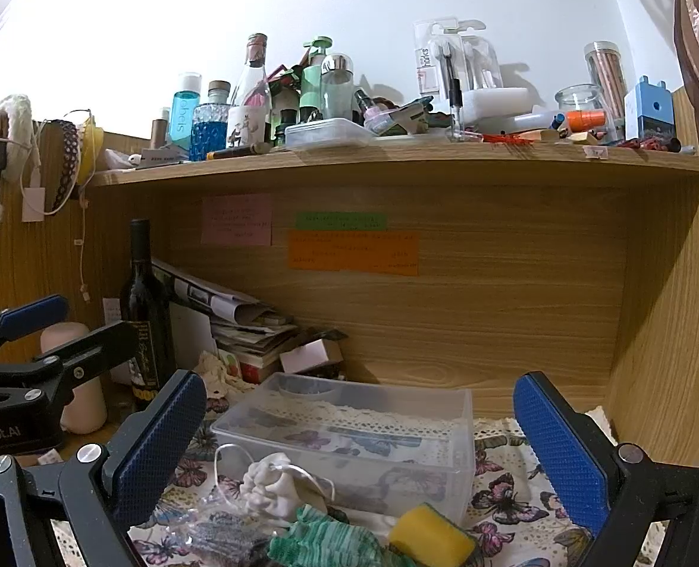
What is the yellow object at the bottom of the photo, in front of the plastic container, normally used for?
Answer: Cleaning and scrubbing surfaces
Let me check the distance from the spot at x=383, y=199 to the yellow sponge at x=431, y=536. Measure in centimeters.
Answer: roughly 43 centimetres
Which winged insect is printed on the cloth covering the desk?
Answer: Butterfly
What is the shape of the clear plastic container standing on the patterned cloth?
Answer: It is a rectangular, open-topped box.
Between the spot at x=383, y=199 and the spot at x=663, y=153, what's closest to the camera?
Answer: the spot at x=663, y=153
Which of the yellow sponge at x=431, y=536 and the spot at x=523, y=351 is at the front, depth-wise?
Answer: the yellow sponge at x=431, y=536
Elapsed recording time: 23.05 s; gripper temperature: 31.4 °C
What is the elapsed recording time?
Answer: 23.05 s
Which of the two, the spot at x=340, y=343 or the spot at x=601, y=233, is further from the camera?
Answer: the spot at x=340, y=343
